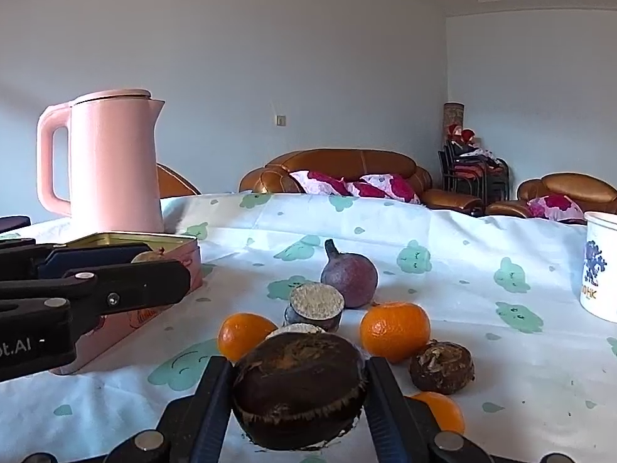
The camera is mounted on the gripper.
Give me the width of the orange at (393, 328), please. Use inches.
Answer:
~1.8 inches
Which one is farther, camera-wise: the dark brown round fruit at (442, 368) or the purple fruit at (351, 274)?
Answer:
the purple fruit
I want to know how far the dark brown round fruit at (442, 368) is from the purple fruit at (351, 274). Use inches.
Answer:
~5.1 inches
